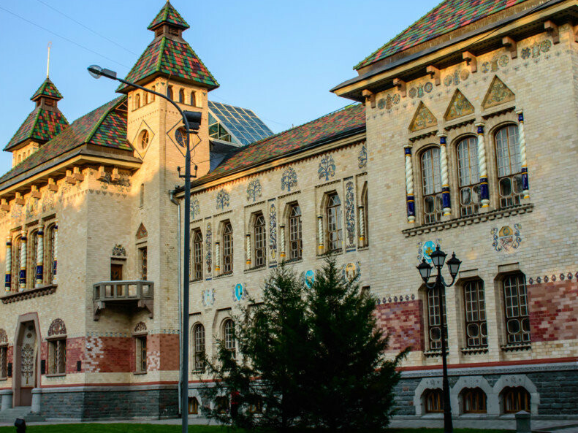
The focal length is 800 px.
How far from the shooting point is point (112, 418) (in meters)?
36.8

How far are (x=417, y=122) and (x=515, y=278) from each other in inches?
246

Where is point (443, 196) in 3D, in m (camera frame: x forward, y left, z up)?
(25.17, -4.84, 0.65)

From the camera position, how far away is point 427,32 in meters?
27.0

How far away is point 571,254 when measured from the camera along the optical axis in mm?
21675

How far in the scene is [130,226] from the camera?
39611mm

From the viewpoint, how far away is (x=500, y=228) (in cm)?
2347

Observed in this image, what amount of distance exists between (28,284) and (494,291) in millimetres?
27949

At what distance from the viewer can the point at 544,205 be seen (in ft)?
73.7

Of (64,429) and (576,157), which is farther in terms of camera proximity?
(64,429)

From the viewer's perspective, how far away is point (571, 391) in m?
21.0

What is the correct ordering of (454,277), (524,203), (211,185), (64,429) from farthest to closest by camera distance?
(211,185), (64,429), (524,203), (454,277)

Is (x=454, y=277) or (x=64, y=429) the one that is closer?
(x=454, y=277)

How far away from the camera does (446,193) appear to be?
987 inches

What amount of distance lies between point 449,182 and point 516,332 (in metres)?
5.10

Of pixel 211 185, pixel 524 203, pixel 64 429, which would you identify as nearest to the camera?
pixel 524 203

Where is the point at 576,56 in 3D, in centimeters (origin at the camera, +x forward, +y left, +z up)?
(2264, -814, 453)

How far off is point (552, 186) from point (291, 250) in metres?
13.0

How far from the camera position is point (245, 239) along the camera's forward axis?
3472 centimetres

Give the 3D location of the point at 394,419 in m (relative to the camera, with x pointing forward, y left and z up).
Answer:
(25.19, -3.29, -6.35)

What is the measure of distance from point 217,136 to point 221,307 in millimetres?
11455

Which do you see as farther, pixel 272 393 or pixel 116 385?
pixel 116 385

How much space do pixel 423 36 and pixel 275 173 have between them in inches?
375
